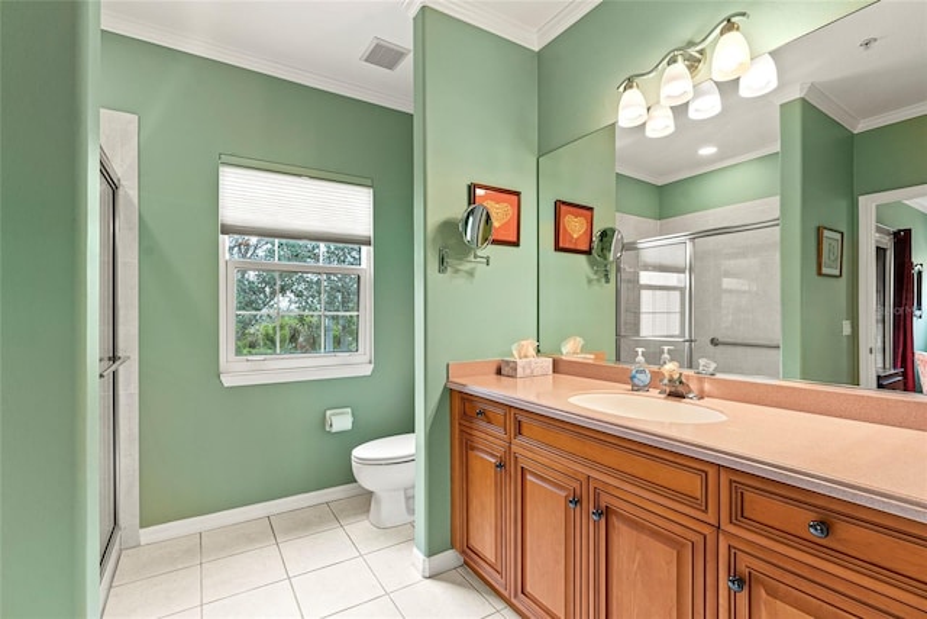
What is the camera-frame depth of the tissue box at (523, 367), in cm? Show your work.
Edges: (499, 368), (552, 366)
Real size across the line of sight ≈ 26.6 cm
Size in the image = √((552 − 499)² + (368 − 366)²) = 53 px
Focal length ≈ 420 px
Distance from the camera = focal length × real size / size in the image = 420 × 26.6 / 53 = 210.8 cm
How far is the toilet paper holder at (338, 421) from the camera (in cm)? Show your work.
Edges: (324, 420), (353, 420)
Real size across the line of sight ≈ 18.5 cm
Size in the image = 353 − 324 = 29 px
Distance from the camera = focal length × real size / size in the image = 420 × 18.5 / 29 = 267.9 cm
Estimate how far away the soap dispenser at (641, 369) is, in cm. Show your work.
Edges: (640, 347), (640, 391)
Real size across the line of sight ≈ 18.0 cm
Size in the image = 391 − 347 = 44 px
Distance from the camera = focal length × real size / size in the image = 420 × 18.0 / 44 = 171.8 cm
